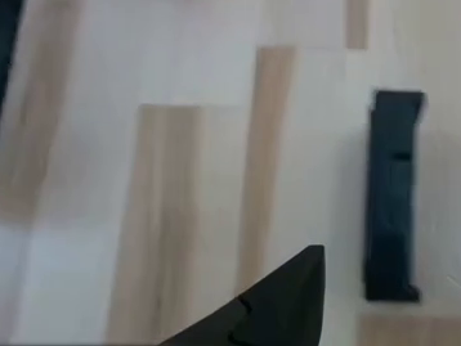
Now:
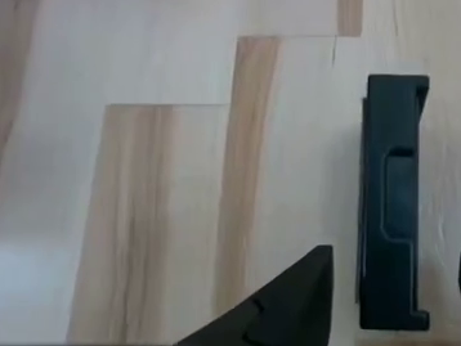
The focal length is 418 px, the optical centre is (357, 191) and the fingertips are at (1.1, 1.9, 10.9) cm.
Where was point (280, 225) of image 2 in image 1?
[294, 215]
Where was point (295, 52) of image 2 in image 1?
[308, 61]
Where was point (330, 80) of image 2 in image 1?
[338, 88]
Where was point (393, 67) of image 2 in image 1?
[395, 78]
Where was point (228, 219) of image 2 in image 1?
[249, 209]
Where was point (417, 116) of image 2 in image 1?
[414, 126]
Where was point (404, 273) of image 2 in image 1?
[401, 257]
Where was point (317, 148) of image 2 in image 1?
[327, 148]
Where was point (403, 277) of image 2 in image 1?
[400, 260]
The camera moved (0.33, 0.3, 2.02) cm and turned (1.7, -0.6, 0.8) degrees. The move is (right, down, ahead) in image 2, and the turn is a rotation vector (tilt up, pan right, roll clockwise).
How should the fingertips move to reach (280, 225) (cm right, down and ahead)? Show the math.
In image 1: (294, 215)
Lens distortion: small
With the camera's turn undone = (294, 215) rotated by (-1.7, 0.6, -0.8) degrees = (299, 228)
Shift in x = 299 - 280 = 19 px
Pixels from centre = 299 - 357 = -58 px
Depth = (focal length * move right - pixels from centre * move ahead) / shift = (418 * 0.33 - (-58) * 2.02) / 19 = (137.94 - (-117.16)) / 19 = 255.1 / 19 = 13.4 cm
Right of the camera = (x - centre x) * depth / focal length = (280 - 357) * 13.4 / 418 = -2.5 cm
Down from the camera = (y - centre y) * depth / focal length = (225 - 191) * 13.4 / 418 = 1.1 cm
Offset = (right, down, depth) - fingertips = (-2.5, 1.1, 13.4) - (1.1, 1.9, 10.9) = (-3.6, -0.8, 2.5) cm
Would the fingertips close on that exact spot? no
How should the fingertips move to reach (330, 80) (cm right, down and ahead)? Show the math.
In image 1: (338, 88)
Lens distortion: small
With the camera's turn undone = (338, 88) rotated by (-1.7, 0.6, -0.8) degrees = (341, 101)
Shift in y = 101 - 80 = 21 px
Pixels from centre = 101 - 191 = -90 px
Depth = (focal length * move down - pixels from centre * move ahead) / shift = (418 * 0.3 - (-90) * 2.02) / 21 = (125.4 - (-181.8)) / 21 = 307.2 / 21 = 14.6 cm
Right of the camera = (x - centre x) * depth / focal length = (330 - 357) * 14.6 / 418 = -0.9 cm
Down from the camera = (y - centre y) * depth / focal length = (80 - 191) * 14.6 / 418 = -3.9 cm
Offset = (right, down, depth) - fingertips = (-0.9, -3.9, 14.6) - (1.1, 1.9, 10.9) = (-2.0, -5.8, 3.7) cm
Would the fingertips close on that exact spot? no
